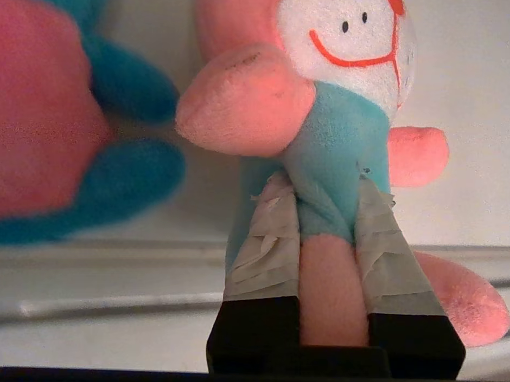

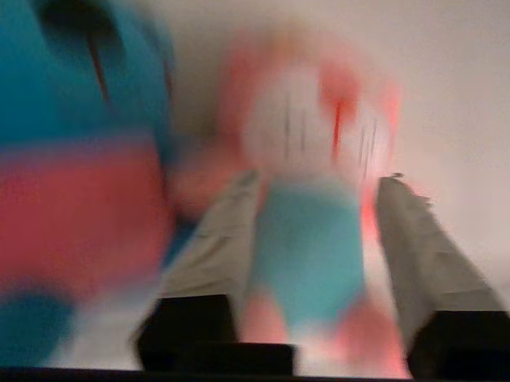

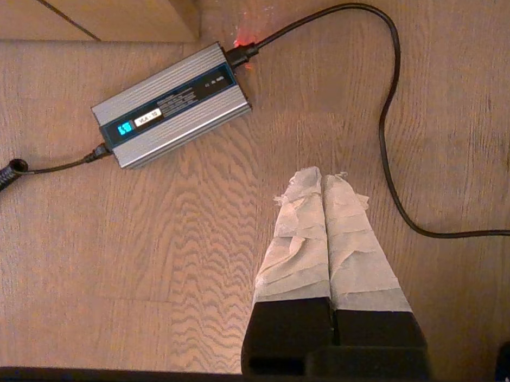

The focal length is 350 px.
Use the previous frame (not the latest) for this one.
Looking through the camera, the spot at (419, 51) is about 349 mm away.
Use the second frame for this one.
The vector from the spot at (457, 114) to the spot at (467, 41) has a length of 95 mm.
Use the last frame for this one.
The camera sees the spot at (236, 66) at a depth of 560 mm.
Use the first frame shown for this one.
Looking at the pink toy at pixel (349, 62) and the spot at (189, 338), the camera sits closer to the pink toy at pixel (349, 62).
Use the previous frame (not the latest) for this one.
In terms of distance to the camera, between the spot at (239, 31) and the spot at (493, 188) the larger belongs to the spot at (493, 188).
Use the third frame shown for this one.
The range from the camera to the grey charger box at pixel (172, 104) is 545 mm.
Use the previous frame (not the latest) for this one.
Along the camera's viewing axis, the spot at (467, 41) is 375 mm out.
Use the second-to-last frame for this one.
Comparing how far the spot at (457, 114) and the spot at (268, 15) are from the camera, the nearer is the spot at (268, 15).
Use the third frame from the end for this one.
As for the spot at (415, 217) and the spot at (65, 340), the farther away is the spot at (415, 217).
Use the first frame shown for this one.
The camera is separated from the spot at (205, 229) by 215 mm.
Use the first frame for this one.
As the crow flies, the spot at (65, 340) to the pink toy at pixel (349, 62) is 190 mm.
